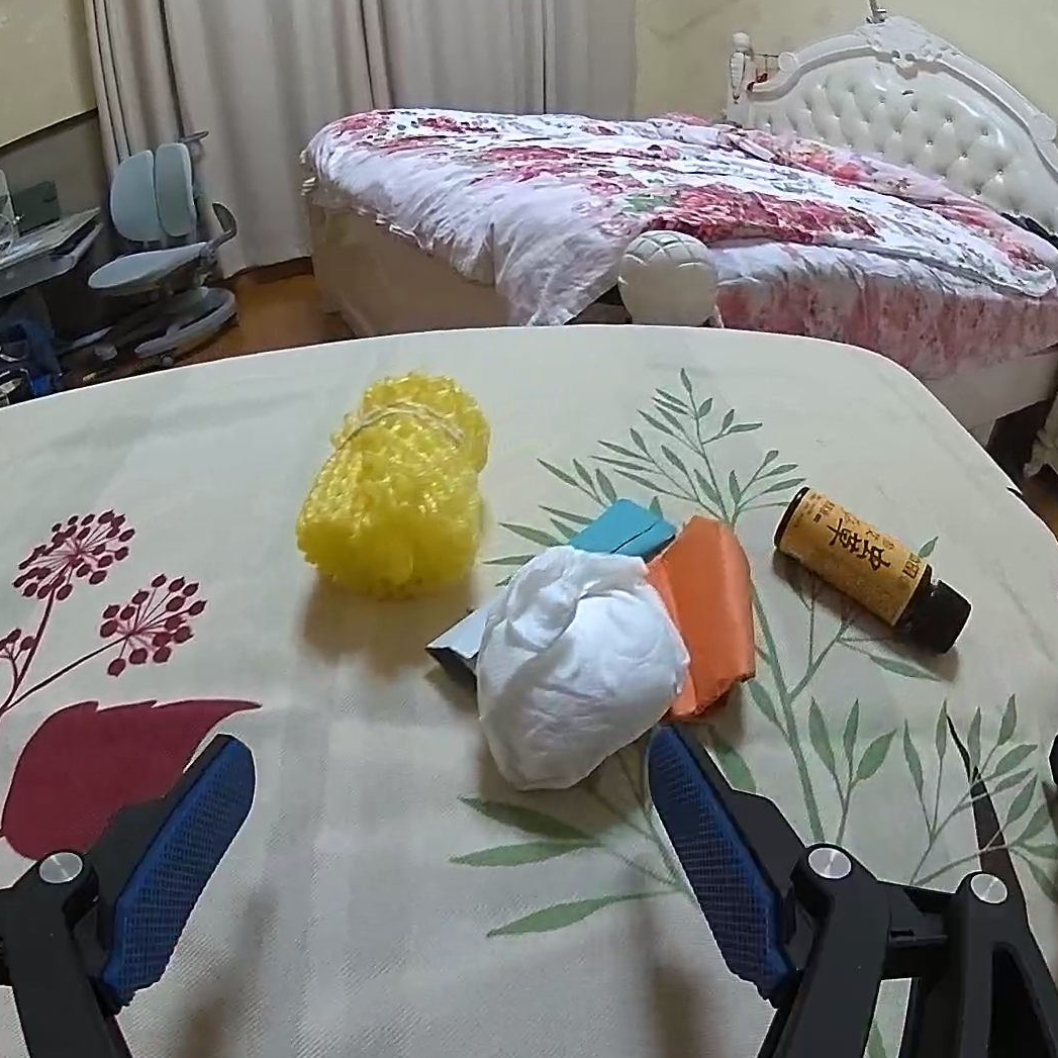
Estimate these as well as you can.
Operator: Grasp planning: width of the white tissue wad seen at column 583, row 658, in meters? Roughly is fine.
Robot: 0.05 meters
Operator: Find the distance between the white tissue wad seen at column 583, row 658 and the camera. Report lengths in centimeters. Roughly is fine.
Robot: 12 centimeters
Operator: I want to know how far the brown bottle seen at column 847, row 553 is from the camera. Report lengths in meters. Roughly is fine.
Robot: 0.16 meters
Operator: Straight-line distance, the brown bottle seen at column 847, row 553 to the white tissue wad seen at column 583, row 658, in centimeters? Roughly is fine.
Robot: 11 centimeters
